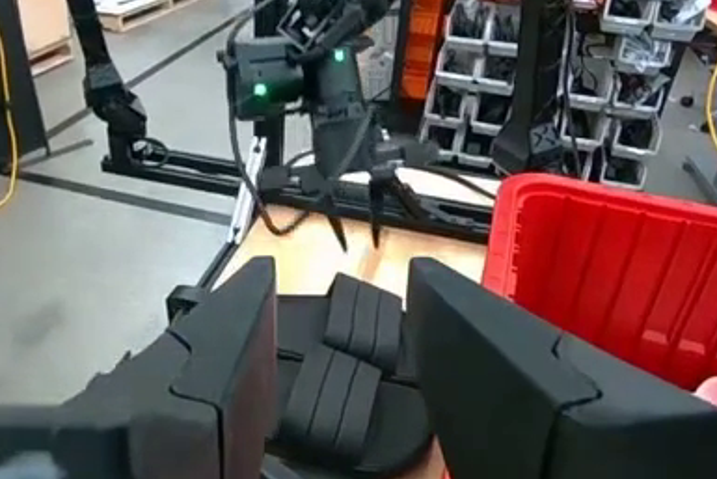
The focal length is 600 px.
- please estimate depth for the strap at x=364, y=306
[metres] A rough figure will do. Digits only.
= 0.63
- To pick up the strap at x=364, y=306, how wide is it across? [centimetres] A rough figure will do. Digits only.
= 8
